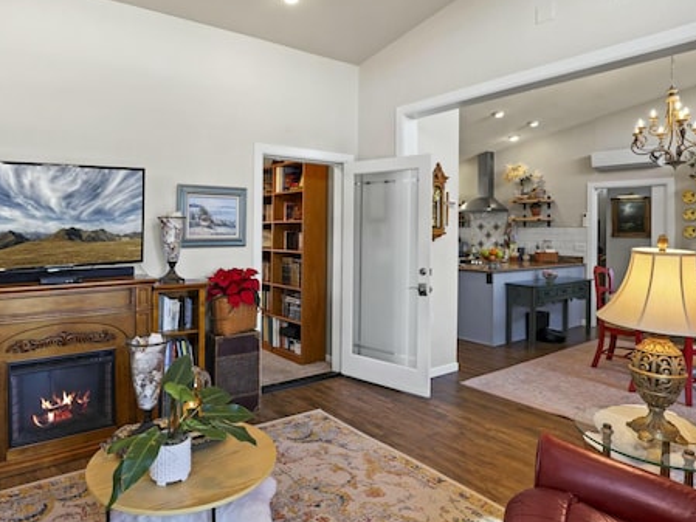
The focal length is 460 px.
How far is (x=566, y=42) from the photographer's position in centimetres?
307

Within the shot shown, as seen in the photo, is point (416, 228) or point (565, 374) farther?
point (565, 374)

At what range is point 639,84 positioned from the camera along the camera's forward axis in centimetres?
616

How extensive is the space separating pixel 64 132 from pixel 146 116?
0.58 metres

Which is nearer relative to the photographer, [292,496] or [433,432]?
[292,496]

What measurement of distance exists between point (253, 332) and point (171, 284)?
2.48 ft

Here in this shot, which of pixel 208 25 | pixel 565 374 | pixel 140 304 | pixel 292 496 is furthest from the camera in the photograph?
pixel 565 374

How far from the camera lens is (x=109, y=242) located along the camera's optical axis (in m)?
3.04

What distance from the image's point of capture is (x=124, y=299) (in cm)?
294

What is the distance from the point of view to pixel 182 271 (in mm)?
3574

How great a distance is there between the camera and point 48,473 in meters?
2.61

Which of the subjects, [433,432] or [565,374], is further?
[565,374]

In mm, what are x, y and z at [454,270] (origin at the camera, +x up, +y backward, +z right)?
(-85, -4874, 1078)

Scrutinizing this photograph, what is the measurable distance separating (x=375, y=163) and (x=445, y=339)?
1894mm

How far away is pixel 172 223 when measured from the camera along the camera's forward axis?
325 cm

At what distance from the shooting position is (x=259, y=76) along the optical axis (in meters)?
3.91

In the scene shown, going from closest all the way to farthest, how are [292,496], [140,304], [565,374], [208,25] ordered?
[292,496], [140,304], [208,25], [565,374]

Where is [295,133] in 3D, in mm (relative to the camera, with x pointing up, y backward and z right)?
(1176, -4183, -496)

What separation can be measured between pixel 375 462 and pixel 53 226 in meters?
2.48

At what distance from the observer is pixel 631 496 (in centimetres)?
163

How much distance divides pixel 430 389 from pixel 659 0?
3107 millimetres

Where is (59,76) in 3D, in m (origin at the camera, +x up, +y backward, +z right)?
(1.25, -2.92, -1.96)

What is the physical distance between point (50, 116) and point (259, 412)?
8.50 feet
